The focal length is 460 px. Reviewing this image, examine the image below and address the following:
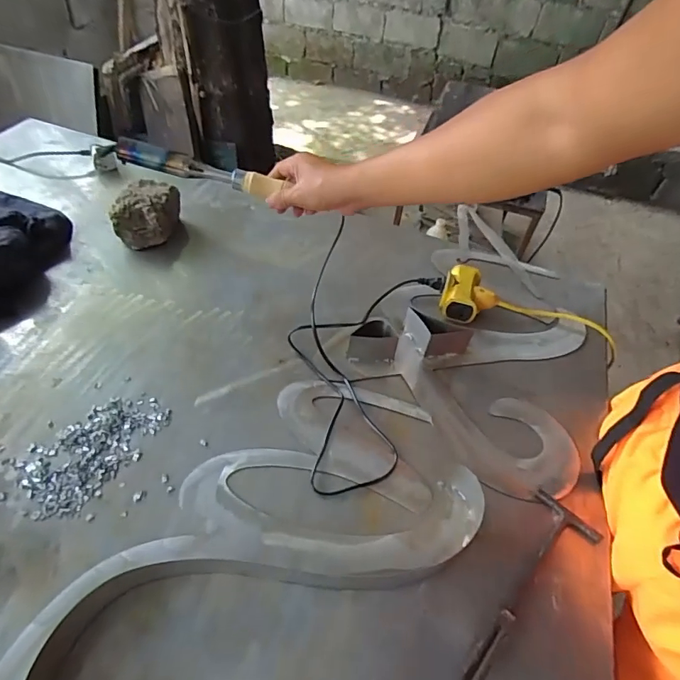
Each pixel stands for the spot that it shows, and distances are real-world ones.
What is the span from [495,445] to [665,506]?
18.6cm

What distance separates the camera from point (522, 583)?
0.47 m

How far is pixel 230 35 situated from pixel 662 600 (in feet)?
5.58

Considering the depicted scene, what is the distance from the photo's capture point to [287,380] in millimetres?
614

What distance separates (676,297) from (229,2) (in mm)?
2073

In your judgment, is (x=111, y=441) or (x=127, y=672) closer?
(x=127, y=672)

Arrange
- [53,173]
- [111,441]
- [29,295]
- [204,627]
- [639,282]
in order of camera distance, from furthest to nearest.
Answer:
[639,282], [53,173], [29,295], [111,441], [204,627]

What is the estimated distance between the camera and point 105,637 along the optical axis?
42.0 centimetres

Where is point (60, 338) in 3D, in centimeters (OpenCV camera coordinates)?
(-38.5, -0.1, 62.9)

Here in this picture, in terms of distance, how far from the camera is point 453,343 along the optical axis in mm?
670

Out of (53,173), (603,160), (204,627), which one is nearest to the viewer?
(603,160)

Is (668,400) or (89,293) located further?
(89,293)

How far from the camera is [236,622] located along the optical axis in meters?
0.43

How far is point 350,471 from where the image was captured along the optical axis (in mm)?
536

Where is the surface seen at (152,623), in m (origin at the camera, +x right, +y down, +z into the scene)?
(-0.177, 0.267, 0.430)

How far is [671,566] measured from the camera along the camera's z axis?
1.358 feet

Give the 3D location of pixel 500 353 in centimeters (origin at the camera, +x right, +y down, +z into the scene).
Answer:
(23.3, 2.0, 66.5)

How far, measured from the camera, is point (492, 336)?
0.68m

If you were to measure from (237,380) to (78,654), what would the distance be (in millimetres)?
320

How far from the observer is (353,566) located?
18.58 inches

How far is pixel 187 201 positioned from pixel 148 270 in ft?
0.60

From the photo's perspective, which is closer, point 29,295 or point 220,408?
point 220,408

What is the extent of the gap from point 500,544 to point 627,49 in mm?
453
